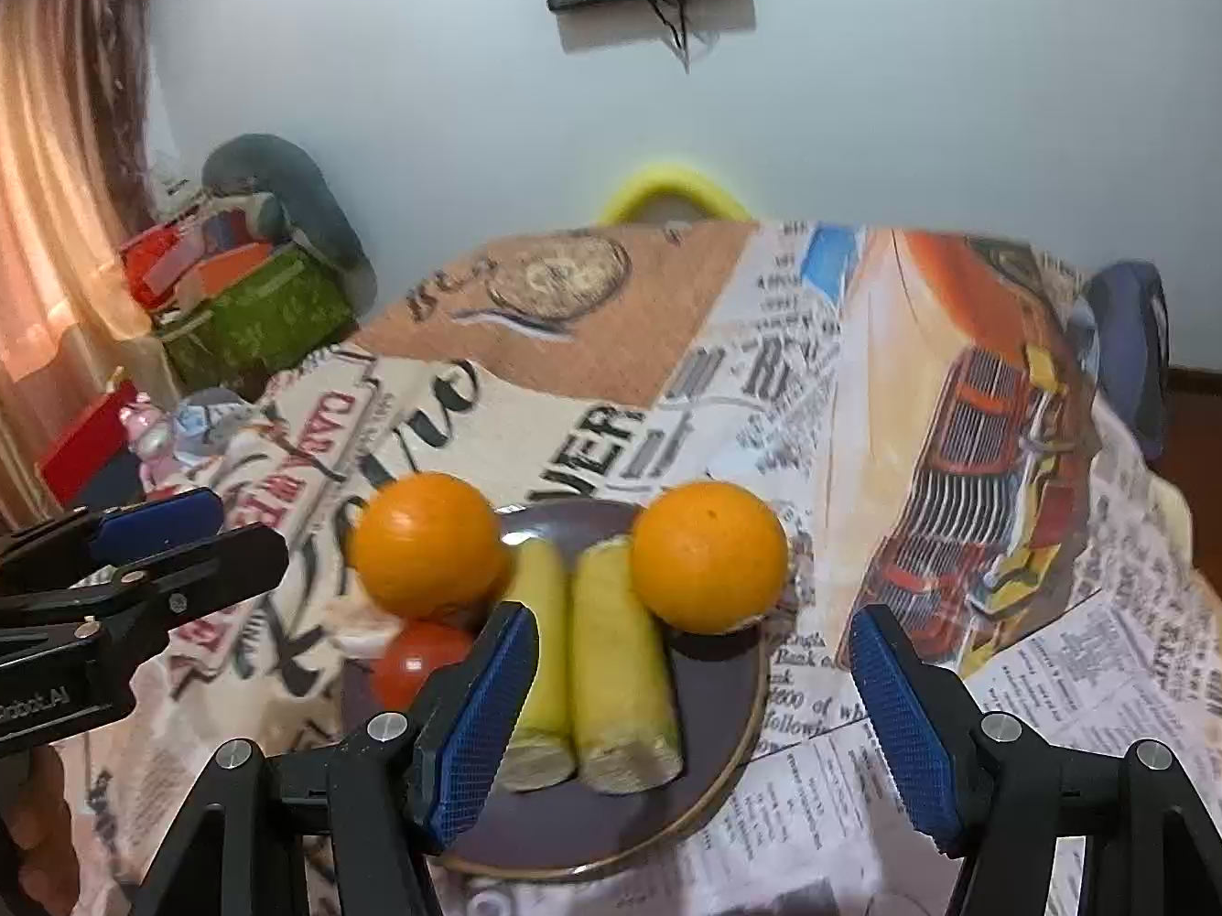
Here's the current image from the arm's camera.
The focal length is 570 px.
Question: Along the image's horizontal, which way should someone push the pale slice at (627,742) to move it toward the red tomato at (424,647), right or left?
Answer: left

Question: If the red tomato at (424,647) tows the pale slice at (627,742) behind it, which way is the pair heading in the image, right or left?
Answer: left

